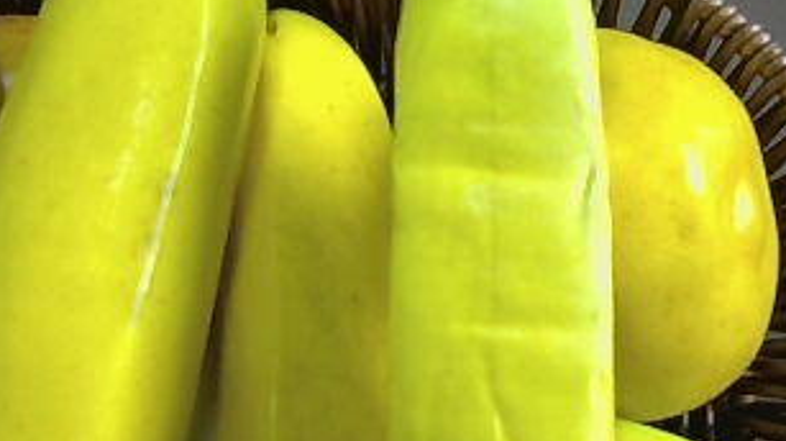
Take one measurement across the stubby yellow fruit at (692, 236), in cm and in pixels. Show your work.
Real size ≈ 6.7 cm
Opposite edges: (683, 56), (701, 404)
Size in pixels = √((701 − 683)² + (404 − 56)²) = 348 px
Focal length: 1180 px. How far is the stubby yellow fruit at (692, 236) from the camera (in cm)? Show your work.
Depth = focal length × real size / size in pixels = 1180 × 6.7 / 348 = 22.7 cm
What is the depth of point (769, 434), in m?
0.271
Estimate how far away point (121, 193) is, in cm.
19.3
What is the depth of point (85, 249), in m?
0.189
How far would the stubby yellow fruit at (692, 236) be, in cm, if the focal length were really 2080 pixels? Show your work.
Depth = focal length × real size / size in pixels = 2080 × 6.7 / 348 = 40.0 cm
